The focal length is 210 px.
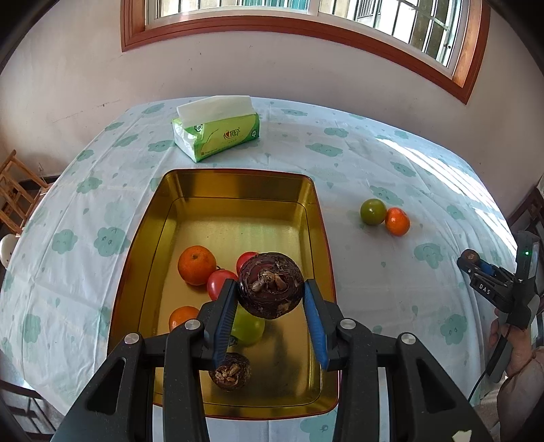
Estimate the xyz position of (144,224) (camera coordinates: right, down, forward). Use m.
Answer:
(-0.124, -0.007, 0.180)

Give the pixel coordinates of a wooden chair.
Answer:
[15, 190]

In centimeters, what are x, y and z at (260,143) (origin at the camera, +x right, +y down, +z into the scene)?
(-1.9, -15.7, 35.6)

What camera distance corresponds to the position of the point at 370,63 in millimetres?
529

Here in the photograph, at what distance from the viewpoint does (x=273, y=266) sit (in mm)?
113

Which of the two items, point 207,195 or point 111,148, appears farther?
point 111,148

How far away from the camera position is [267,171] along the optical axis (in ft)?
0.765

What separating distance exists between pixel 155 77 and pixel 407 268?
1.019 m

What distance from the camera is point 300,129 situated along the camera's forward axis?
411 mm

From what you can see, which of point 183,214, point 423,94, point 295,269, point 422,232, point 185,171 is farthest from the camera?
point 423,94

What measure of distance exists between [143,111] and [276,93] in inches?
19.24

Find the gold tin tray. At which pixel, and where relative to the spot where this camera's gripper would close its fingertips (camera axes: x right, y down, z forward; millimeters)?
(238, 190), offset (-39, -85, 123)

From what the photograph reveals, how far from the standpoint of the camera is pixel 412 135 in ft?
1.721

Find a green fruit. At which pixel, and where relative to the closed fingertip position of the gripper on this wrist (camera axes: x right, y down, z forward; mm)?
(248, 328), offset (-17, 41, 21)

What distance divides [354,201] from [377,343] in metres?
0.252

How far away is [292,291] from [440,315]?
0.240 m

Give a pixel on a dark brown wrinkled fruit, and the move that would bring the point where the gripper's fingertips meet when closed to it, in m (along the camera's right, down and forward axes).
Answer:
(270, 284), offset (0.000, -0.008, -0.026)

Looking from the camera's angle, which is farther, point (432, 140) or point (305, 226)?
point (432, 140)

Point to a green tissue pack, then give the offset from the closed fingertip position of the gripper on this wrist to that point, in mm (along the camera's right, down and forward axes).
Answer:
[216, 133], offset (-85, -188, 165)

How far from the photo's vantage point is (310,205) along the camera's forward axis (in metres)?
0.236

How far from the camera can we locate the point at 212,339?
2.72 inches

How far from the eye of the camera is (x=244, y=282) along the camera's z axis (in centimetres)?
10.8
